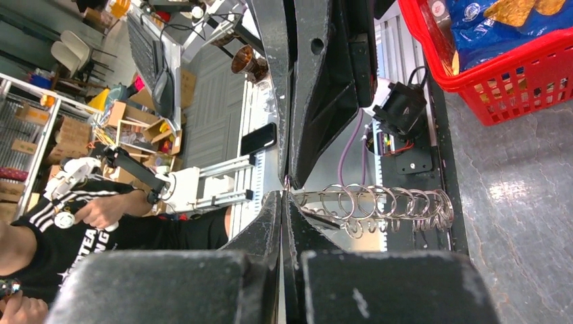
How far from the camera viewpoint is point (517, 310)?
0.435 m

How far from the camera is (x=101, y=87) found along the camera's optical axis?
176.37 inches

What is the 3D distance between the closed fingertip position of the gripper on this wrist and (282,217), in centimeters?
4.0

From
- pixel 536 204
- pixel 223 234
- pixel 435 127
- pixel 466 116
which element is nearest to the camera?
pixel 536 204

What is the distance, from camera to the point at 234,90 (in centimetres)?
254.2

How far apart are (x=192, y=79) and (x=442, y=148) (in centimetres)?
290.4

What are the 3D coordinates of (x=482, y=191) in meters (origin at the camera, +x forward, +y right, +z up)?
(0.507, 0.347, -0.051)

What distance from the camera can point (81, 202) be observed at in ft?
2.581

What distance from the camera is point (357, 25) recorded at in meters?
0.182

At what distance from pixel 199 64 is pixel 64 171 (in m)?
2.668

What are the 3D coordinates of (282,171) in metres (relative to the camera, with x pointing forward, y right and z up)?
(0.172, -0.001, -0.005)

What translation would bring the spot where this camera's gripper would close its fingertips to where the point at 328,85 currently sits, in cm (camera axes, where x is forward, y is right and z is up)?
(4.3, 3.0, 6.9)

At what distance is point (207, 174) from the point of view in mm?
1016

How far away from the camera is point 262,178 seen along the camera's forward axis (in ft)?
2.811

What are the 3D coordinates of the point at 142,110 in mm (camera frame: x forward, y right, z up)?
(3130, -1544, 565)

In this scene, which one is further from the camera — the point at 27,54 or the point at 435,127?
the point at 27,54

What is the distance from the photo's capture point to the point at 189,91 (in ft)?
9.831

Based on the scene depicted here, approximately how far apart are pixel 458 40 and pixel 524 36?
9.0cm

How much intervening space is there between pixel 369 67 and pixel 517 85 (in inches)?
13.22

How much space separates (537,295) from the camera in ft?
1.399

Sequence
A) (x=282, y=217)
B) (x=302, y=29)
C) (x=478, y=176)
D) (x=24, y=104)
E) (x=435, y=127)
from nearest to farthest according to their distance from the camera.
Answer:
1. (x=282, y=217)
2. (x=302, y=29)
3. (x=478, y=176)
4. (x=435, y=127)
5. (x=24, y=104)

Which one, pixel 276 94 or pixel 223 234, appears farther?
pixel 223 234

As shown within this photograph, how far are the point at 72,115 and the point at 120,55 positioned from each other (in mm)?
1590

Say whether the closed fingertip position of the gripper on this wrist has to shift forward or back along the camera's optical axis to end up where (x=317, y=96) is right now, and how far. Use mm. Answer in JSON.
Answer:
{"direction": "forward", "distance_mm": 28}

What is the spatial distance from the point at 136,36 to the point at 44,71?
460.2cm

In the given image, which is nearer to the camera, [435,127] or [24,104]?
[435,127]

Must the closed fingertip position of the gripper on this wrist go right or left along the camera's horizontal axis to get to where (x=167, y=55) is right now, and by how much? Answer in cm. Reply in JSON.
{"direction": "left", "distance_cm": 23.3}
